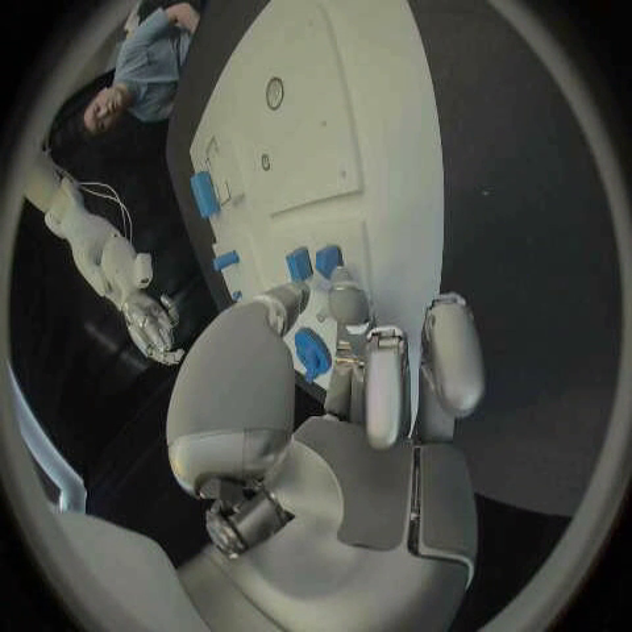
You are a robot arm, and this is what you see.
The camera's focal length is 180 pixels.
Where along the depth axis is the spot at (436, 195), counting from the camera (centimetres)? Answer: 7.9 cm.
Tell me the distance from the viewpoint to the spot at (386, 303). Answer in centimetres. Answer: 13.4 cm.
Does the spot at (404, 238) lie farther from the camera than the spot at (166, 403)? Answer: No.
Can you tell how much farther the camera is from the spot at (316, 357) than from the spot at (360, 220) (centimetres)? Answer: 11.2 cm.
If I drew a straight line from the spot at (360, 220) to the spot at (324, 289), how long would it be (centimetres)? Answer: 6.5 cm.
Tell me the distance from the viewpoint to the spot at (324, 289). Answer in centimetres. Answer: 16.6 cm.
